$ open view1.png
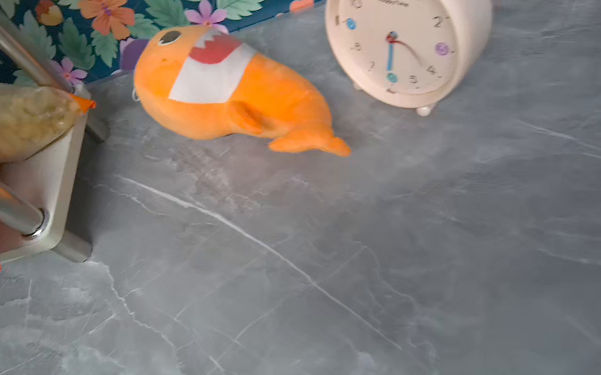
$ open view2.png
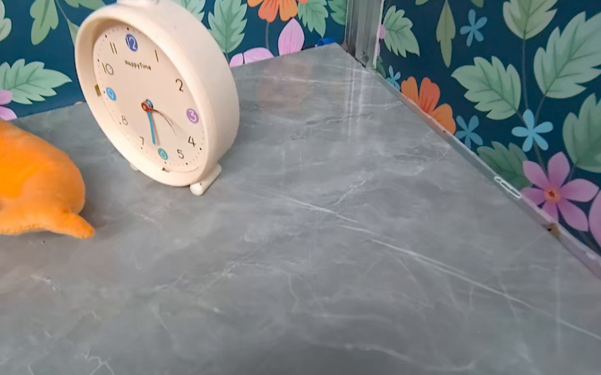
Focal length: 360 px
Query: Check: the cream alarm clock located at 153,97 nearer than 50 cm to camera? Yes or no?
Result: yes
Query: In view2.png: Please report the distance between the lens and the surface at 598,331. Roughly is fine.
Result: Looking through the camera, the surface at 598,331 is about 20 cm away.
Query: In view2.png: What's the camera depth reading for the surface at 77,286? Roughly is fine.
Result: The camera sees the surface at 77,286 at a depth of 21 cm.
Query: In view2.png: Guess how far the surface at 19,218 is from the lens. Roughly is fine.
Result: From where the picture was taken, the surface at 19,218 is about 19 cm away.
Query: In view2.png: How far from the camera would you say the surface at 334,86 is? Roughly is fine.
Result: The depth at the surface at 334,86 is 39 cm.
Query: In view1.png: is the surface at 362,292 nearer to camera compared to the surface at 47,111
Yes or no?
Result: yes
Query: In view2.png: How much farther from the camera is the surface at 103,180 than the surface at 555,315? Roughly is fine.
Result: Relative to the surface at 555,315, the surface at 103,180 is further back by 7 cm.
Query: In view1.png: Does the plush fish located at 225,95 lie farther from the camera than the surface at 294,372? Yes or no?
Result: yes
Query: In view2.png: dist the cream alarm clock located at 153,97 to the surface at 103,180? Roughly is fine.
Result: The straight-line distance between the cream alarm clock located at 153,97 and the surface at 103,180 is 10 cm.
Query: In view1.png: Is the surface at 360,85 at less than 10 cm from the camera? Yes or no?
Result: no
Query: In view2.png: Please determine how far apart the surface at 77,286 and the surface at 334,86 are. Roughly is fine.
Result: The estimated distance from the surface at 334,86 to the surface at 77,286 is 30 cm.
